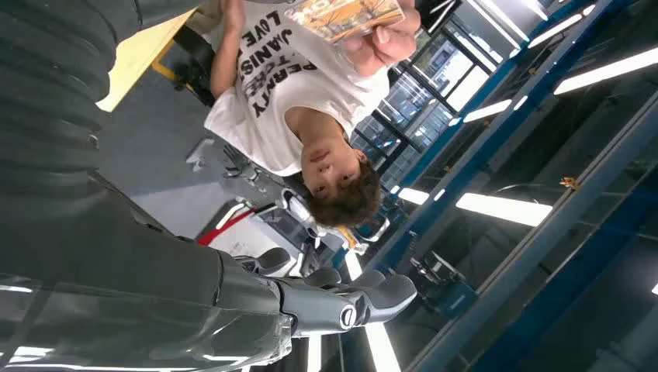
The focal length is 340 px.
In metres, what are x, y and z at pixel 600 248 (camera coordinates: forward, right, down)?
(1.949, 1.604, 0.343)

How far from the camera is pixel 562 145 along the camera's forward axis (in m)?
3.342

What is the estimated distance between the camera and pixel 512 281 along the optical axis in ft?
7.242

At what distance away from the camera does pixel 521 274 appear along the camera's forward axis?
7.259 ft

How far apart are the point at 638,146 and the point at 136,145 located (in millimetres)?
3515

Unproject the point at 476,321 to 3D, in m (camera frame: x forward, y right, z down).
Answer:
(2.191, 0.981, 0.866)

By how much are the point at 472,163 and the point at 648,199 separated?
2003mm

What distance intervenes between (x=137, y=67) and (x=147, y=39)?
56 millimetres

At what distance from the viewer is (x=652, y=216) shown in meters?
1.929

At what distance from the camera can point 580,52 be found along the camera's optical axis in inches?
150.15

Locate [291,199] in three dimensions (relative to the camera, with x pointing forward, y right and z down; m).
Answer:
(1.992, -0.219, 0.055)

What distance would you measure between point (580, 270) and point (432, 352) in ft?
3.388

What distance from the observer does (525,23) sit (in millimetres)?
5354

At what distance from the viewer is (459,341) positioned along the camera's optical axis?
86.66 inches

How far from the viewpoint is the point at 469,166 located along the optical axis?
12.767 ft

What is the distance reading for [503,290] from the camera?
2.202 metres
